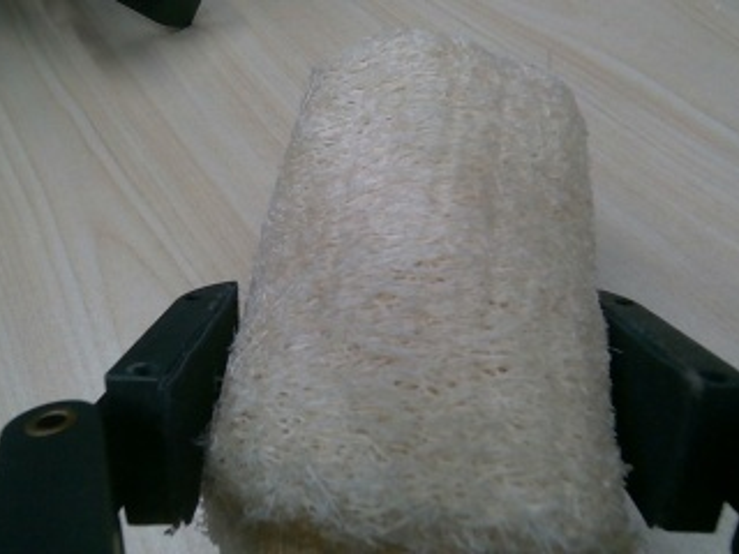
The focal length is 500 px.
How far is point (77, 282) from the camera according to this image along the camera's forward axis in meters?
0.143

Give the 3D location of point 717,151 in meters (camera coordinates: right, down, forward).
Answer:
(0.094, -0.034, 0.139)

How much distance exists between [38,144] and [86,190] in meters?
0.034

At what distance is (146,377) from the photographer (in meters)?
0.061

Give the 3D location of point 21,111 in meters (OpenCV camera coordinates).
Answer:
(-0.130, -0.062, 0.181)

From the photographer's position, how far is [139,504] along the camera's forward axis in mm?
65

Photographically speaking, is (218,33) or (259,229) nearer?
(259,229)

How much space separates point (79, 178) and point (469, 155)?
146mm

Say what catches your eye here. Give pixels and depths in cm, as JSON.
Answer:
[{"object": "loofah", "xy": [416, 266], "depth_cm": 5.8}]

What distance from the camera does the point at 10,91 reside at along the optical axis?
18.7 cm

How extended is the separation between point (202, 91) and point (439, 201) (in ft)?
0.467

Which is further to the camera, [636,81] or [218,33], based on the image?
[218,33]

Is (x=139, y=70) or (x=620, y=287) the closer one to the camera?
(x=620, y=287)

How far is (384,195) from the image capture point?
6.3cm

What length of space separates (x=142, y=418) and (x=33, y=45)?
210 millimetres

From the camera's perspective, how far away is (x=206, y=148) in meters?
0.161

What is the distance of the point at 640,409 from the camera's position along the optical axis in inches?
2.89

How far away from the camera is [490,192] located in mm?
63
